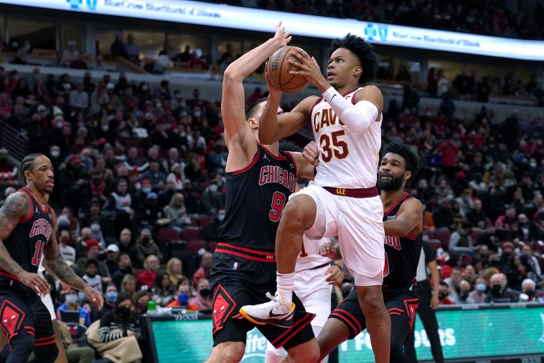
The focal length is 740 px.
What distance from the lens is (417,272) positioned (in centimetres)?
920

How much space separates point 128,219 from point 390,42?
632 inches

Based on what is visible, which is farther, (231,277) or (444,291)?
(444,291)

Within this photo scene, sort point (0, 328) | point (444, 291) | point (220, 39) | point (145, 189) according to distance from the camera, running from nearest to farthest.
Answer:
1. point (0, 328)
2. point (444, 291)
3. point (145, 189)
4. point (220, 39)

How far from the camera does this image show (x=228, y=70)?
5.39 metres

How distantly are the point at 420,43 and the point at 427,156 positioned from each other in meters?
6.60

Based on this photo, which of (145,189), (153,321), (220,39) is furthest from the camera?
(220,39)

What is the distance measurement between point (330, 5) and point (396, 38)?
9.30 feet

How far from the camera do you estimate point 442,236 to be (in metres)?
18.5

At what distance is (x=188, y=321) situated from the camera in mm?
9172

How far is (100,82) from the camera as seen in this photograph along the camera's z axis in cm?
2070

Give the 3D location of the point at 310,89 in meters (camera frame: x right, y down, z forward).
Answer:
(1.37, -3.28, 26.64)

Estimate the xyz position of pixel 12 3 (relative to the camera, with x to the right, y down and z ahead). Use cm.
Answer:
(-730, -501, 2086)

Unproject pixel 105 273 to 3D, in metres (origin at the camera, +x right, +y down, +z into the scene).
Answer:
(-2.79, 1.54, 12.43)

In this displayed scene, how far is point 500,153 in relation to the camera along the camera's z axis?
25.8 metres

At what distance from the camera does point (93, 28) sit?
81.6 ft

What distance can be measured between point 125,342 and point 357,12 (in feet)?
71.4

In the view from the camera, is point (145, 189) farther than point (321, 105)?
Yes

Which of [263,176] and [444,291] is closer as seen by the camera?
[263,176]

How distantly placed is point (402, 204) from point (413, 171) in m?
0.54

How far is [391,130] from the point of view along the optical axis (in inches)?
948

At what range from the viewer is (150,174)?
16.6m

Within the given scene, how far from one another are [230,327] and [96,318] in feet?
21.4
